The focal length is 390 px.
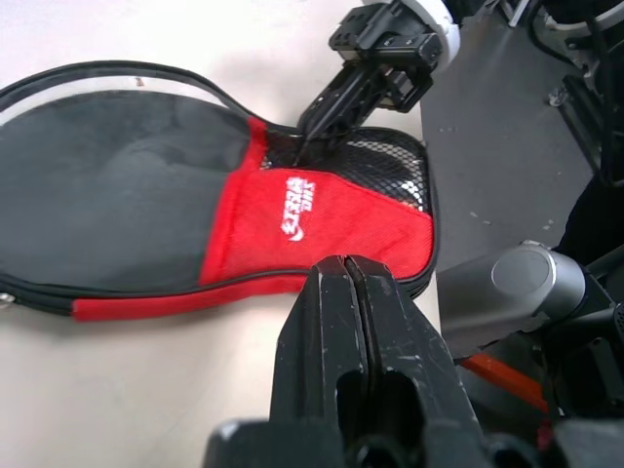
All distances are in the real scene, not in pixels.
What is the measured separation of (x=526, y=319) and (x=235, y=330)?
1.004ft

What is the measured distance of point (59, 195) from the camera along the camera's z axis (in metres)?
0.223

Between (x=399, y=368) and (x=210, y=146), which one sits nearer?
(x=399, y=368)

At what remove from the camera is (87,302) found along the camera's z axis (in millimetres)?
188

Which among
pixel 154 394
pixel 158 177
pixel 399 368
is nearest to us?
pixel 399 368

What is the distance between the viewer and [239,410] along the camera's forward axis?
0.181 m

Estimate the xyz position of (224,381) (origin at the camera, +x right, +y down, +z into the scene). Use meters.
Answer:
(-0.043, 0.071, 0.188)

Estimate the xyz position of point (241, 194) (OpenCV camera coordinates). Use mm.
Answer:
(-44, -26, 241)

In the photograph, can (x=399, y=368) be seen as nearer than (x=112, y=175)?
Yes

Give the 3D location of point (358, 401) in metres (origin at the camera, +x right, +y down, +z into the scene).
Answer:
(0.007, 0.026, 0.061)

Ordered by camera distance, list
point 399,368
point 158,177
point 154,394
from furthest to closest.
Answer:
point 158,177 → point 154,394 → point 399,368

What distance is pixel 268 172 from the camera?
0.250m

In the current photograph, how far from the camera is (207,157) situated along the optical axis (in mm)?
258

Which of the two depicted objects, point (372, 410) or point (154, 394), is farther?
point (154, 394)

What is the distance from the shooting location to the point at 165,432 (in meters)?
0.172

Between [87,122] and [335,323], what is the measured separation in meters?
0.251

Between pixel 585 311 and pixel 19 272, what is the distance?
0.431m

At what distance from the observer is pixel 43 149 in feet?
0.760

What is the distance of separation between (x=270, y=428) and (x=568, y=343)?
39.9cm

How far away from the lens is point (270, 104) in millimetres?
317

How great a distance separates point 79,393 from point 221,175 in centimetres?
14.3

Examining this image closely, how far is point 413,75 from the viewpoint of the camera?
0.250 m

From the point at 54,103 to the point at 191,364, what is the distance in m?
0.191
